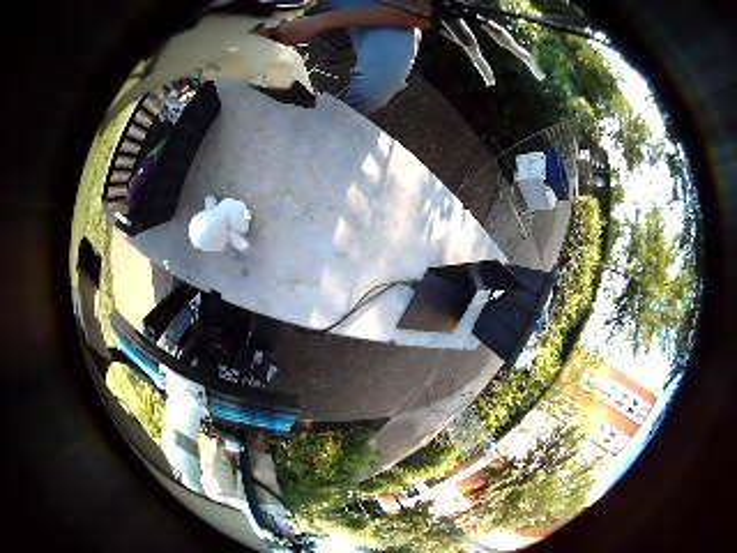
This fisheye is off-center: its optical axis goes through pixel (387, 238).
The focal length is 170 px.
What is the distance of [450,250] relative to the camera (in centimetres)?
62.1

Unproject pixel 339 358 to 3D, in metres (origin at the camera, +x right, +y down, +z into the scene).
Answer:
(-0.333, 0.736, 1.107)

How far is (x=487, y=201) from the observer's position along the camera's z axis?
4.418 feet

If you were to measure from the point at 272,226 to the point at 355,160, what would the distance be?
0.259 metres

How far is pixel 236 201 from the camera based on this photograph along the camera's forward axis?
273mm

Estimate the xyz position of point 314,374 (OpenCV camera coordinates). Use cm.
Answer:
(-52.3, 86.5, 104.7)

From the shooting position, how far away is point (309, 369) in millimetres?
1023

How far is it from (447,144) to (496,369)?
4048mm

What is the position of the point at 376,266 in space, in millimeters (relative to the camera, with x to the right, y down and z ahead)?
(-29, 33, 502)

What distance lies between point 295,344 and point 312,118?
1.155 meters

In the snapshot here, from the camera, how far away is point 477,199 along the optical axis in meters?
1.292

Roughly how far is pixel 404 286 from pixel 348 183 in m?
0.361

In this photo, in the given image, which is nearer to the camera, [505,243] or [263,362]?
[263,362]

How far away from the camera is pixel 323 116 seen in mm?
336

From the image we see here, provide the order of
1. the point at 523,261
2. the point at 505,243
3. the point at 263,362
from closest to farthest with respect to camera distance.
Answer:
the point at 263,362 < the point at 505,243 < the point at 523,261

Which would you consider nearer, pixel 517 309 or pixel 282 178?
pixel 282 178

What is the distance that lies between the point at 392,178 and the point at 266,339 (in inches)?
29.97

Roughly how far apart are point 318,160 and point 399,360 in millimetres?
1548

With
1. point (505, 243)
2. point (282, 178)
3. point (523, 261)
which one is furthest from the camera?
point (523, 261)

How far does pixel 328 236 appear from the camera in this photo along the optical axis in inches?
16.56

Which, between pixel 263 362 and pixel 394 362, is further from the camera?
pixel 394 362

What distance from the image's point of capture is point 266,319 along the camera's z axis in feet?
1.836

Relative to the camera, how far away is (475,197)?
1.275 meters
